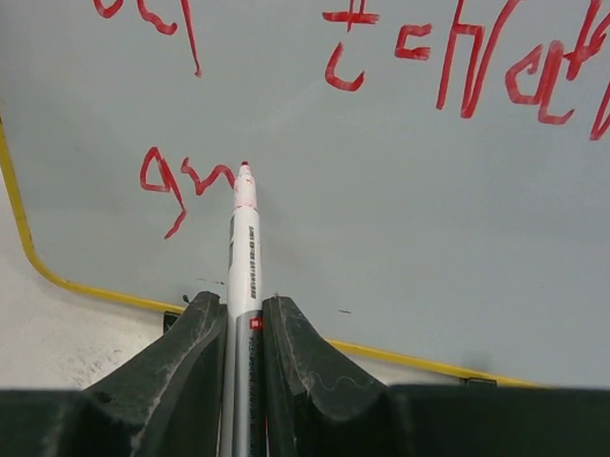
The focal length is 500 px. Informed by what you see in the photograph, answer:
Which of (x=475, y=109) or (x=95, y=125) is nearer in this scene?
(x=475, y=109)

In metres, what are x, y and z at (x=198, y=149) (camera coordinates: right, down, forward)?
(-0.044, -0.032, 0.205)

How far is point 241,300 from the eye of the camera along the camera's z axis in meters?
0.138

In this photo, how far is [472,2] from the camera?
0.535ft

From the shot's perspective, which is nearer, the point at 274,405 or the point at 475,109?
the point at 274,405

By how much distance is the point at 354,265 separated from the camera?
0.230m

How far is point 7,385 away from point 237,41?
0.710 feet

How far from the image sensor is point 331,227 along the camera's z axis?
219 mm

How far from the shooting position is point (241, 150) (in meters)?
0.203

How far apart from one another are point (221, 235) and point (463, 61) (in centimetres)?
12.2

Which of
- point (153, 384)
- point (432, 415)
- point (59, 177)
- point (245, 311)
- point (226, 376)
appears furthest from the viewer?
point (59, 177)

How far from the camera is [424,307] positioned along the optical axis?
0.239m

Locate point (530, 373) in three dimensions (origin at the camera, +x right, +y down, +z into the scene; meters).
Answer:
(0.110, 0.071, 0.255)

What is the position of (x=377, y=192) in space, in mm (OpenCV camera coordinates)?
(29, -14, 206)

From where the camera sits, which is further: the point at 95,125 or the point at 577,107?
the point at 95,125

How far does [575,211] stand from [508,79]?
6.1 centimetres

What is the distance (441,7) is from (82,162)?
15.7 cm

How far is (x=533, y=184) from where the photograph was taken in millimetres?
196

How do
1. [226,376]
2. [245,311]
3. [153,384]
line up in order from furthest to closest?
[245,311] → [226,376] → [153,384]

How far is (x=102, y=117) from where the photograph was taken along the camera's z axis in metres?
0.202

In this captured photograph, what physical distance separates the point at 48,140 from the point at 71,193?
0.091 feet

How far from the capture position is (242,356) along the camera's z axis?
0.117 m
